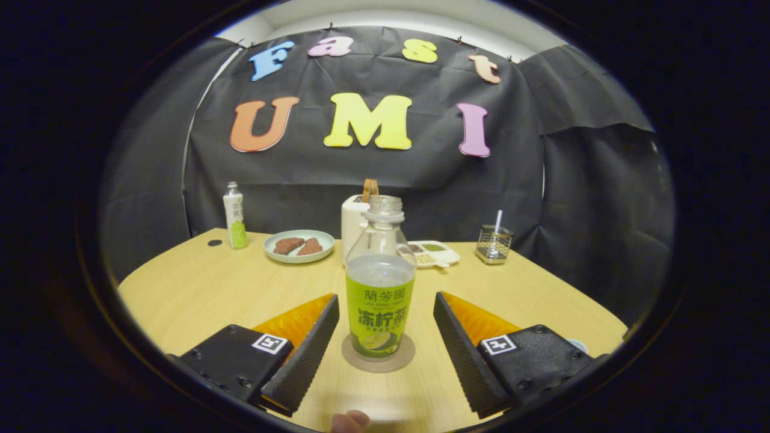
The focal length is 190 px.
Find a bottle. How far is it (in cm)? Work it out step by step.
Location: (381, 263)
Opposite edges: (346, 278), (414, 278)
Apparent span = 414 - 346 = 68 px
True span ≈ 5.5 cm
Depth = focal length * true span / apparent span = 190 * 5.5 / 68 = 15.4 cm
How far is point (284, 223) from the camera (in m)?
0.679
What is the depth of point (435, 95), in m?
0.663
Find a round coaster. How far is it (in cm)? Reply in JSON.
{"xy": [402, 356], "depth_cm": 17.8}
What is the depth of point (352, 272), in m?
0.146
